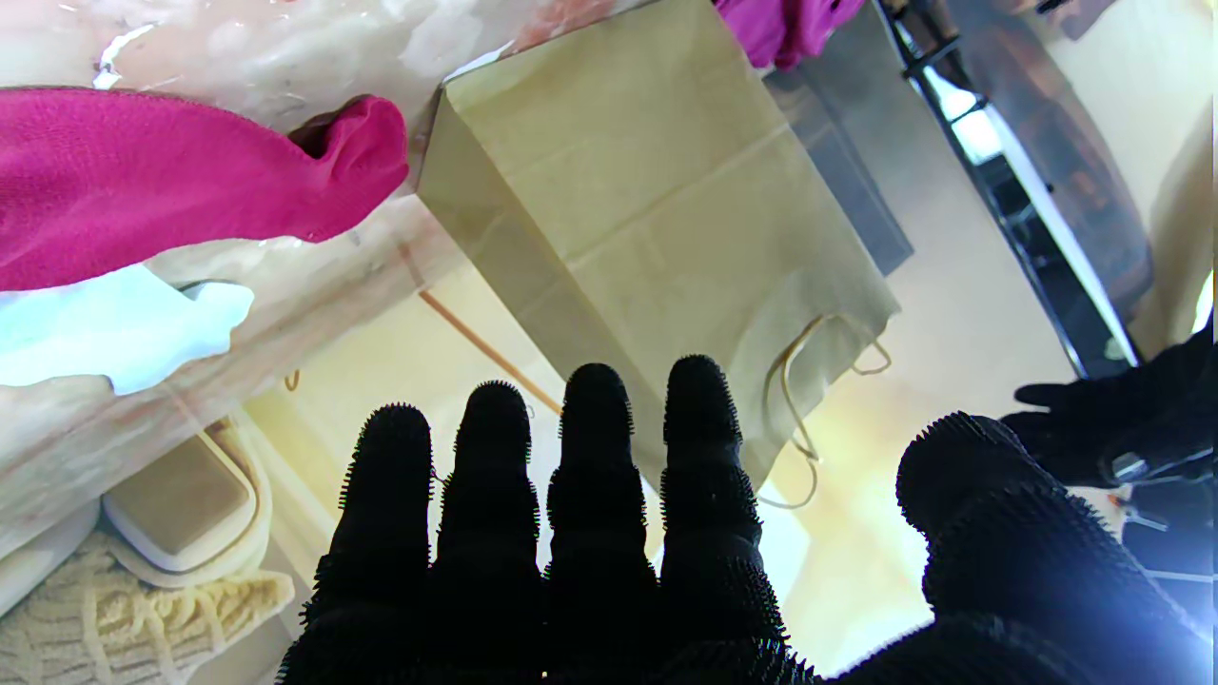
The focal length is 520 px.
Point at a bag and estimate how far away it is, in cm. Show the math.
Pixel: (658, 220)
Endpoints: (526, 51), (808, 411)
Size in the image = sqrt((808 - 526)^2 + (411 - 51)^2) = 457 px
Real size: about 26.1 cm
Depth = focal length * real size / size in the image = 520 * 26.1 / 457 = 29.7 cm
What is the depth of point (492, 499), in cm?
9.4
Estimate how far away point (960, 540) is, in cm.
7.0
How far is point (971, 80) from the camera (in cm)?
125.9
